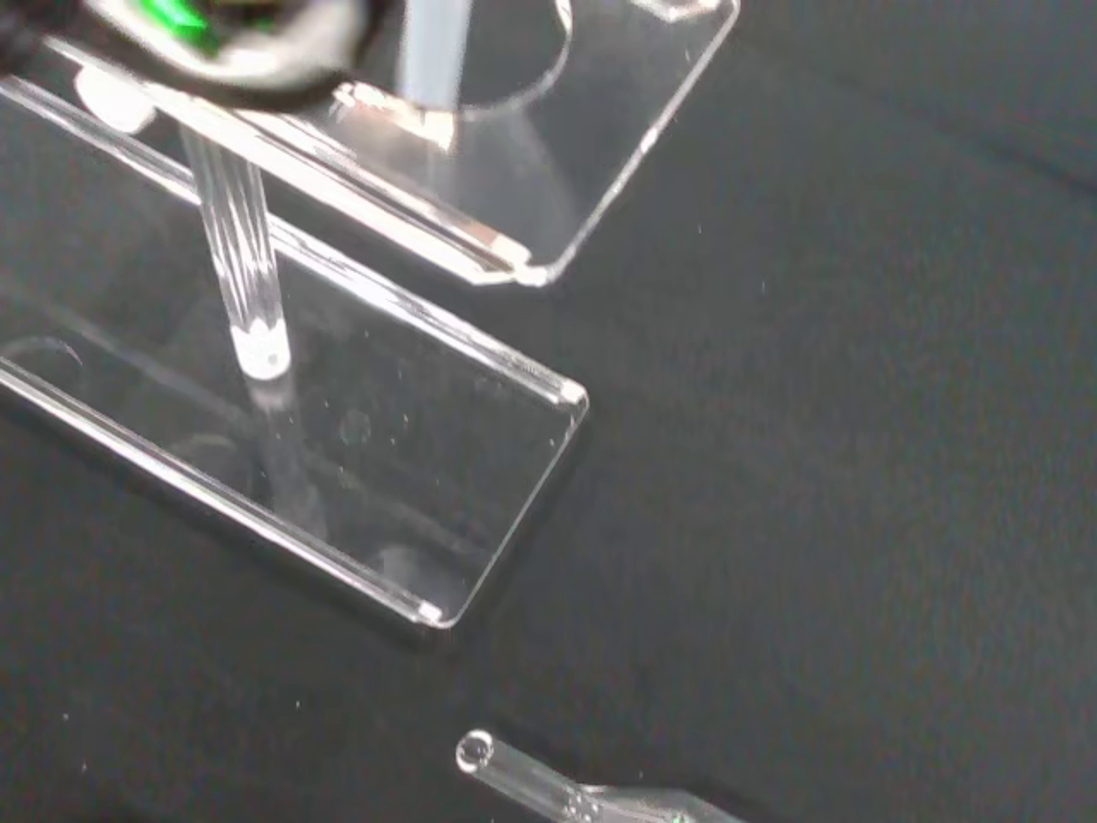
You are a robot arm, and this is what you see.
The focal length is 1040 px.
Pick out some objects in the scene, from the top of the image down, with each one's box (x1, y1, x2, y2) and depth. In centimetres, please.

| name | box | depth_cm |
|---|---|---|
| clear acrylic rack | [0, 0, 737, 629] | 35.3 |
| clear glass tube | [182, 127, 291, 381] | 26.4 |

